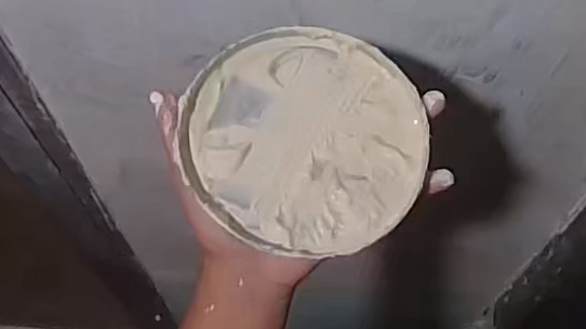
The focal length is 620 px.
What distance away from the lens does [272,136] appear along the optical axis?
39.0cm

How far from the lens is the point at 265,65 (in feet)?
1.34

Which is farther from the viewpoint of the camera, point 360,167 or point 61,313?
point 61,313

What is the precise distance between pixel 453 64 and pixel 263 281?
0.837 feet

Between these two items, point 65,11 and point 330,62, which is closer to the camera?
point 330,62

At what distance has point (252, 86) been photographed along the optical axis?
0.41 m

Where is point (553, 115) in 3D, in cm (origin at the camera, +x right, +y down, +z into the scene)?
(23.8, -4.5, 56.9)

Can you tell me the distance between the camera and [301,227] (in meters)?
0.37

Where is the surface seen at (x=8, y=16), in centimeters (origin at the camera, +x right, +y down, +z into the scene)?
(-23.4, -12.1, 51.0)

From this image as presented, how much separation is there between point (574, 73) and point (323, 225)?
0.28 metres

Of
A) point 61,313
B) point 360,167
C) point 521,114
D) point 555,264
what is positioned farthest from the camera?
point 61,313

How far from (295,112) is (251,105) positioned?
0.095ft

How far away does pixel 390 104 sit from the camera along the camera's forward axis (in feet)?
1.30

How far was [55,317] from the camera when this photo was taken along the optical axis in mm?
1819

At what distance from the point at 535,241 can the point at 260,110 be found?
0.56 meters

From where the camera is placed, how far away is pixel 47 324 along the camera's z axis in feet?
5.96

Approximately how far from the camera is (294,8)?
47.4cm

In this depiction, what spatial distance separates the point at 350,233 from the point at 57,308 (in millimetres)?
1676

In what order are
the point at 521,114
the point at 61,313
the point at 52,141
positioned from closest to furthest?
the point at 521,114, the point at 52,141, the point at 61,313

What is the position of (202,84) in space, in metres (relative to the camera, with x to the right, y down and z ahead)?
(-0.058, -0.051, 0.399)

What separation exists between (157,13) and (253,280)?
0.24 metres

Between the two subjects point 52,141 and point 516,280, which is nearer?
point 52,141

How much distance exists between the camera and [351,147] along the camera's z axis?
15.23 inches
